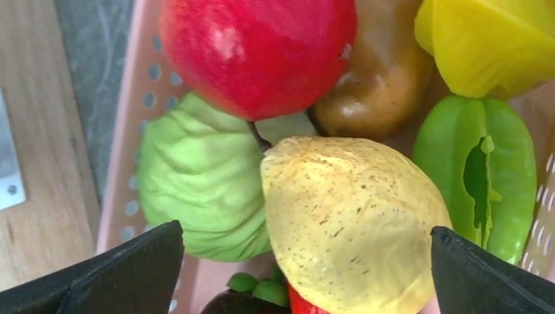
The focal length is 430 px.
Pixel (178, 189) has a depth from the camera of 7.6 in.
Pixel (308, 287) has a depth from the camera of 6.3 in.
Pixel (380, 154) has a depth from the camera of 6.4 in.
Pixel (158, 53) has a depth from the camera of 9.0 in.
